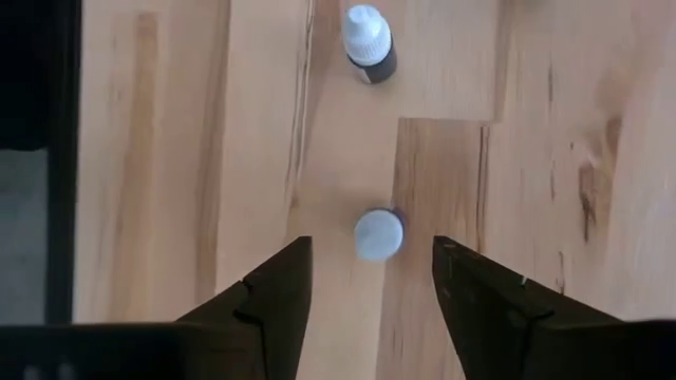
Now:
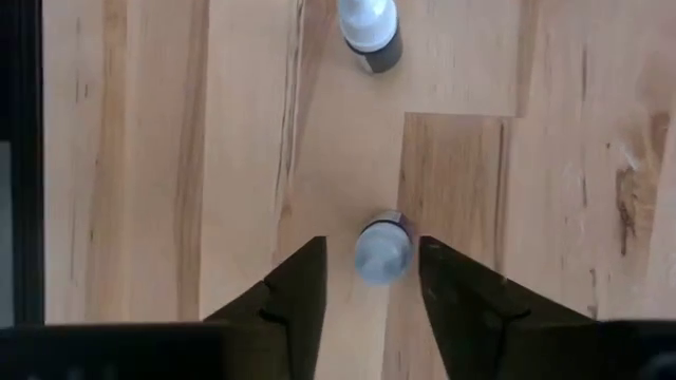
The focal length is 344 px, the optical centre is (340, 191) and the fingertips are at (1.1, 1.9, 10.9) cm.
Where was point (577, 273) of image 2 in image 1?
[547, 256]
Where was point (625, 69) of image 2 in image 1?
[585, 81]
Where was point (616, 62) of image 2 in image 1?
[577, 75]
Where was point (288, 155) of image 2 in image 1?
[297, 154]
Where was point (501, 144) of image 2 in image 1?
[481, 144]
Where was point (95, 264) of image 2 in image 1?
[121, 256]
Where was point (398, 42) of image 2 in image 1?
[393, 58]
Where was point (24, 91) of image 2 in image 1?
[63, 98]
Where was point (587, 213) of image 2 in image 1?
[555, 205]
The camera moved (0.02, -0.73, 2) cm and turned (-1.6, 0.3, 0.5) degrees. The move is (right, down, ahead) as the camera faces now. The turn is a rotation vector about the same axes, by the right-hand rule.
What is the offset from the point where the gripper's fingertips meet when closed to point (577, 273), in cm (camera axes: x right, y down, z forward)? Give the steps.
Same point in image 1: (547, 256)
Lens distortion: small
Corrected for the turn = (547, 256) rotated by (1.6, -0.3, -0.5) degrees = (544, 244)
Disparity in x = 544 − 577 = -33 px
Pixels from centre = 544 − 340 = 204 px
Depth = (focal length × move right − pixels from centre × move ahead) ÷ disparity = (344 × 0.02 − 204 × 2) ÷ (-33) = (6.88 − 408) ÷ (-33) = -401.12 ÷ (-33) = 12.2 cm
Right of the camera = (x − centre x) × depth ÷ focal length = (577 − 340) × 12.2 ÷ 344 = 8.4 cm
Down from the camera = (y − centre y) × depth ÷ focal length = (273 − 191) × 12.2 ÷ 344 = 2.9 cm
Offset = (right, down, depth) − fingertips = (8.4, 2.9, 12.2) − (1.1, 1.9, 10.9) = (7.3, 1.0, 1.3) cm
Would the fingertips close on that exact spot? no
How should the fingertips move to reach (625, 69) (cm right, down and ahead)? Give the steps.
Same point in image 1: (585, 81)
Lens distortion: small
Corrected for the turn = (585, 81) rotated by (1.6, -0.3, -0.5) degrees = (584, 69)
Disparity in x = 584 − 625 = -41 px
Pixels from centre = 584 − 340 = 244 px
Depth = (focal length × move right − pixels from centre × move ahead) ÷ disparity = (344 × 0.02 − 244 × 2) ÷ (-41) = (6.88 − 488) ÷ (-41) = -481.12 ÷ (-41) = 11.7 cm
Right of the camera ≈ 9.9 cm
Down from the camera ≈ -4.2 cm
Offset = (right, down, depth) − fingertips = (9.9, -4.2, 11.7) − (1.1, 1.9, 10.9) = (8.8, -6.1, 0.8) cm
Would the fingertips close on that exact spot? no
